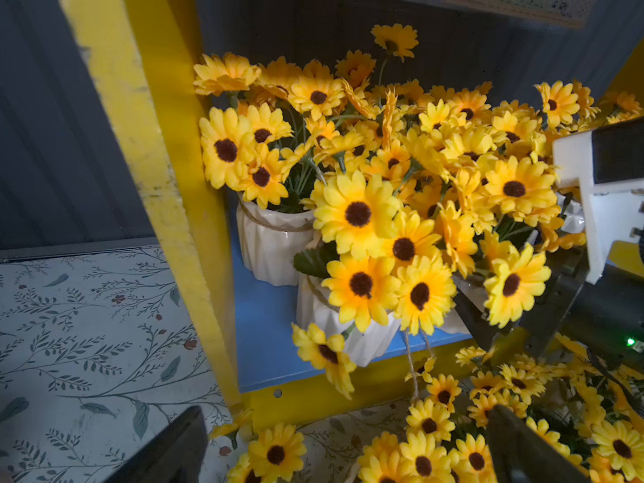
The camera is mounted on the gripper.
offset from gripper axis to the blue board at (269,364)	left by 60 mm; down by 89 mm
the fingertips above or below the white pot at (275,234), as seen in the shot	below
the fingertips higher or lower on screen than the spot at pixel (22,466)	higher
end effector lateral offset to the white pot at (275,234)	left by 57 mm
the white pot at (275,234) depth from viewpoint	237 mm
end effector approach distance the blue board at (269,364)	107 mm
